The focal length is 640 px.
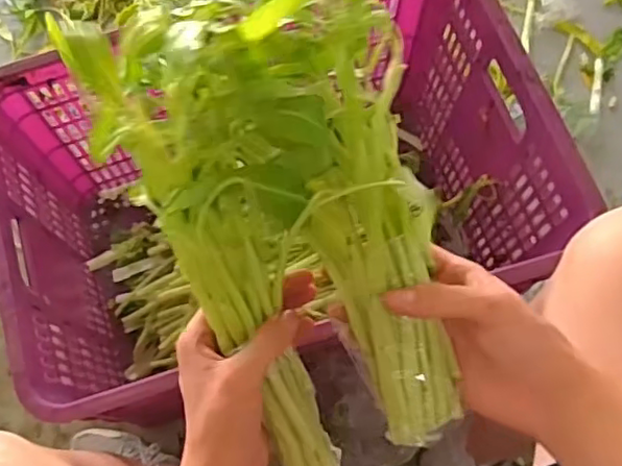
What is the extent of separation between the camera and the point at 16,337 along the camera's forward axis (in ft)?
2.06

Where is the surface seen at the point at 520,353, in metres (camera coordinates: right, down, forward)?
(0.124, 0.073, 0.406)

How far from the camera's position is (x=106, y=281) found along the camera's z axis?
3.323ft

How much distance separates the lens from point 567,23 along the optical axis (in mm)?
1166

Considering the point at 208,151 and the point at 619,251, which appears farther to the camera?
the point at 619,251

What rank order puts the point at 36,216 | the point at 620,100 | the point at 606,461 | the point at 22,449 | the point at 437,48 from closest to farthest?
the point at 606,461 < the point at 22,449 < the point at 36,216 < the point at 437,48 < the point at 620,100

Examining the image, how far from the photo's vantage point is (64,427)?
975 millimetres

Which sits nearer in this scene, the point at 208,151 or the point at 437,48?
the point at 208,151

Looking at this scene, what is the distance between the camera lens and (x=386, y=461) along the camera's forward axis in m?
0.93

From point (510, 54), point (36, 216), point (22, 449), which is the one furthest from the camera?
point (36, 216)

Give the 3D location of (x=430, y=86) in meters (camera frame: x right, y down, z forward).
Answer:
(0.167, -0.210, 0.945)

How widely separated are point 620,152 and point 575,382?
826 millimetres

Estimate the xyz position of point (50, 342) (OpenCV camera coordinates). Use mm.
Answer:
(-304, 128, 716)

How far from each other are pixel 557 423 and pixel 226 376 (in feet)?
0.66

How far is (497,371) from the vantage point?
416 mm

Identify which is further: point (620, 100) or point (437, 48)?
point (620, 100)

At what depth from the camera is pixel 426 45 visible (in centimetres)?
89.6

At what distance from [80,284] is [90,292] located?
26mm

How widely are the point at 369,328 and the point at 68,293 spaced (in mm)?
556

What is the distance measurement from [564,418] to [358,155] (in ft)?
0.66

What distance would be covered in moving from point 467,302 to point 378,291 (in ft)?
0.18

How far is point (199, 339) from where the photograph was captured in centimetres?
43.6

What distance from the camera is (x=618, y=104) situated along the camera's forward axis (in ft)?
3.74
